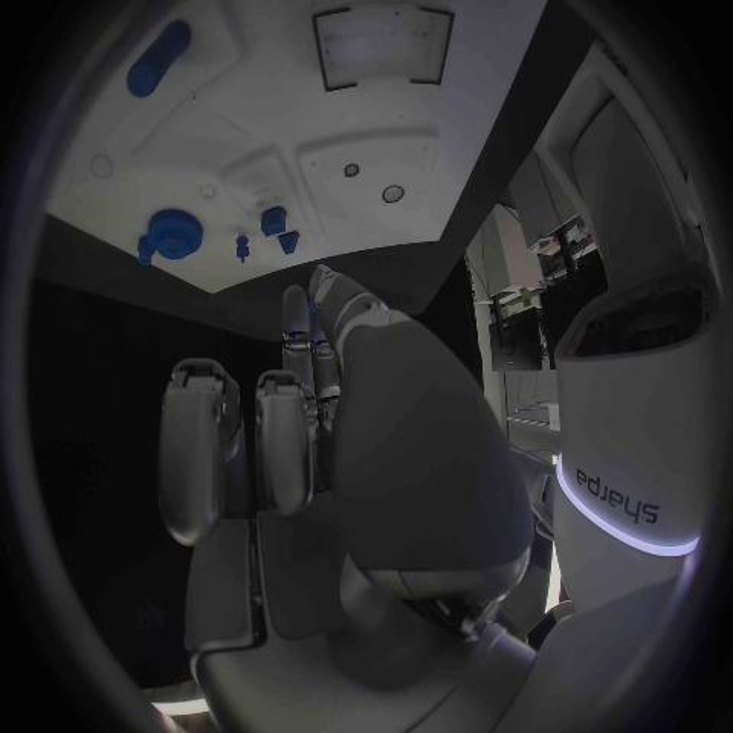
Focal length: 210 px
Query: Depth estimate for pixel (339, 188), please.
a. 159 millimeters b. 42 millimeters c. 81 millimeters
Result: a
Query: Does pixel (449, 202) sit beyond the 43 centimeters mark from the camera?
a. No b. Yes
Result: a
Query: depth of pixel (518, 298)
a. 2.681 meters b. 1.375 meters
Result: b
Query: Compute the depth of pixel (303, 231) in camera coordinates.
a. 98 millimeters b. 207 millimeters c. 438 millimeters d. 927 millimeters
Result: b
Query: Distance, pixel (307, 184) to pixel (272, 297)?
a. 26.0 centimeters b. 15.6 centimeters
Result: a
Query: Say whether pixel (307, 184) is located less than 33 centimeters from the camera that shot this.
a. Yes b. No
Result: a
